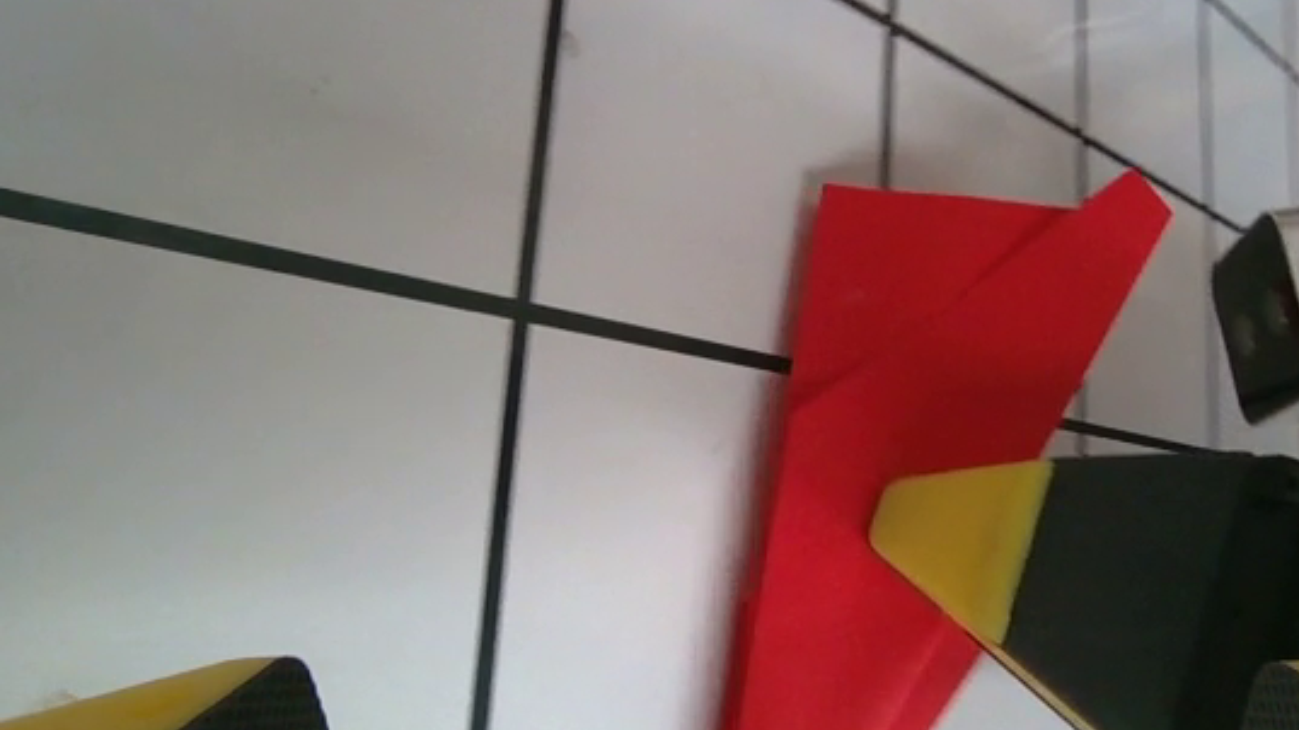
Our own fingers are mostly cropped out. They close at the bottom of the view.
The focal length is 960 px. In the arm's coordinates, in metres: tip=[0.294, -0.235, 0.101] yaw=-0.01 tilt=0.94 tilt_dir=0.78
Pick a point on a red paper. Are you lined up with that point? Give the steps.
Red paper: at (954, 320)
Where the gripper would land, going straight down: (398, 618)
Gap right in the image ≈ 0.129 m
Gap up in the image ≈ 0.065 m
Image right, in the arm's axes = (cos(yaw), sin(yaw)) = (cos(-0.01), sin(-0.01)) = (1.000, -0.010)
Image up, in the arm's axes = (-sin(yaw), cos(yaw)) = (0.010, 1.000)
Move = gap right · image right + gap up · image up = 0.129 · (1.000, -0.010) + 0.065 · (0.010, 1.000) = (0.130, 0.064) m
Goal = tip + move = (0.294, -0.235) + (0.130, 0.064) = (0.424, -0.171) m
Distance to move = √(0.130² + 0.064²) = 0.145 m
Lined up (within 0.02 m)? 0.145 ≥ 0.02, so no
